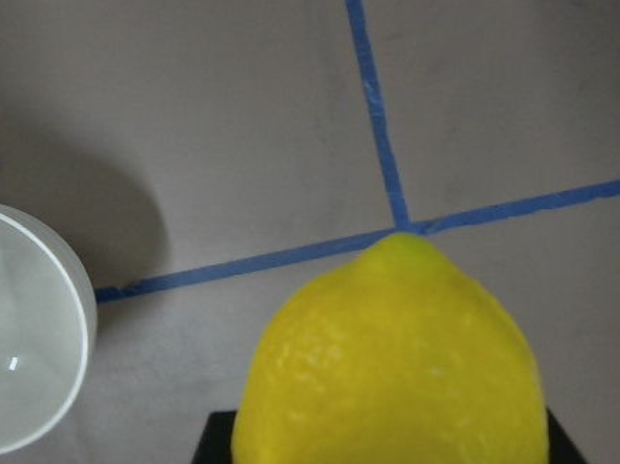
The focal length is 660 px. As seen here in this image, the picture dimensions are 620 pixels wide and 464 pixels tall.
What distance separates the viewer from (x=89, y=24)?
15.80 inches

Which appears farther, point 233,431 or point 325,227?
point 325,227

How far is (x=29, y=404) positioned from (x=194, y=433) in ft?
0.353

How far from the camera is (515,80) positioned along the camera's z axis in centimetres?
39.6

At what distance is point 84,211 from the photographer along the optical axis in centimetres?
42.9

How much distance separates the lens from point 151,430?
46.1 centimetres

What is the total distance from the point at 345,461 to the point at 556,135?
12.79 inches

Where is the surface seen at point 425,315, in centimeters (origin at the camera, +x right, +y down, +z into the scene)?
(2.3, 1.7, 13.3)

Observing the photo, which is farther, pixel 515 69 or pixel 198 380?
pixel 198 380

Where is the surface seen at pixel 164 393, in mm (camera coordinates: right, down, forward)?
(-98, 109, 454)

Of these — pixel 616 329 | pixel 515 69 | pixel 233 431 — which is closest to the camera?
pixel 233 431

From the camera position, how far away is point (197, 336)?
44.4 cm

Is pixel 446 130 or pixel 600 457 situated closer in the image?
pixel 446 130

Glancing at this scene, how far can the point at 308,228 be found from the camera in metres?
0.423

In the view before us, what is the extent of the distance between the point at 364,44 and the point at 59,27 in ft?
0.610

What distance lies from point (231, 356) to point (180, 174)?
0.125m

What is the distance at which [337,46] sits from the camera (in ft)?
1.301

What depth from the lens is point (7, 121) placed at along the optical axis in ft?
1.370

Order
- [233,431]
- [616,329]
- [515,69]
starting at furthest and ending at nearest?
[616,329] → [515,69] → [233,431]

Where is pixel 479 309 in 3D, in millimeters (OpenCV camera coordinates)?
(36, 16, 139)

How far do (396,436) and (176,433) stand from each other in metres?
0.362

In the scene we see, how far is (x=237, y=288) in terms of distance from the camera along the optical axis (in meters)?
0.435

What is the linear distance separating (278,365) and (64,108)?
32.7cm
